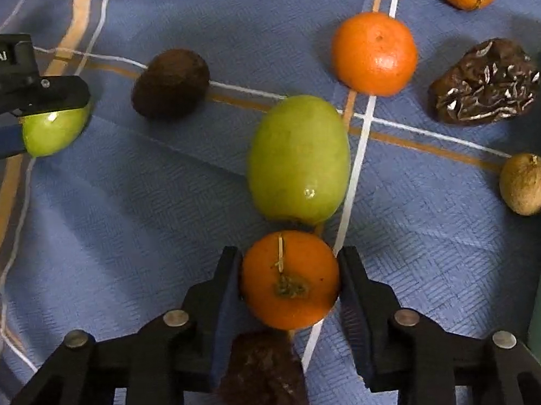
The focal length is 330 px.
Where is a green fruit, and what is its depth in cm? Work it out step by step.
Pixel: (298, 168)
Edge pixels: (291, 220), (308, 95)
Size in pixels = √((308 - 291)² + (220 - 95)²) = 126 px
Real size ≈ 4.6 cm
Distance = focal length · real size / size in pixels = 330 · 4.6 / 126 = 12.0 cm
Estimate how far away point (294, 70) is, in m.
0.159
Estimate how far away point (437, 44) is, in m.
0.149
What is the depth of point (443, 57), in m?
0.147
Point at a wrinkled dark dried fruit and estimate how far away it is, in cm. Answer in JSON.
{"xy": [494, 83], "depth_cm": 11.6}
